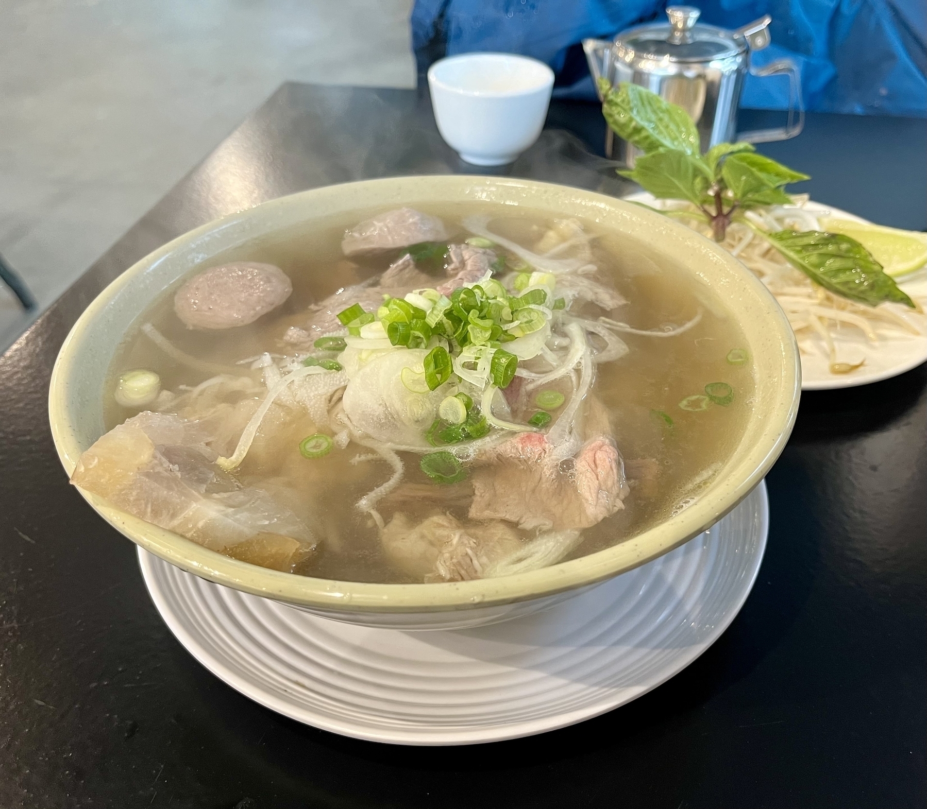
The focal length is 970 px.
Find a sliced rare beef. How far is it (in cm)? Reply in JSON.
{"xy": [549, 485], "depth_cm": 31.0}
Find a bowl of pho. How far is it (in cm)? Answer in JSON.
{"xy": [427, 398], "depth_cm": 32.3}
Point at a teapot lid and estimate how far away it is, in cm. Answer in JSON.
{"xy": [679, 39], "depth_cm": 60.2}
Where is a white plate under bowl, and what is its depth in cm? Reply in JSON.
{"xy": [476, 659], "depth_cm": 29.4}
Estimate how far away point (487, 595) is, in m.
0.242
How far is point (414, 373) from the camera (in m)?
0.322
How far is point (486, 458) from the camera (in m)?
0.320
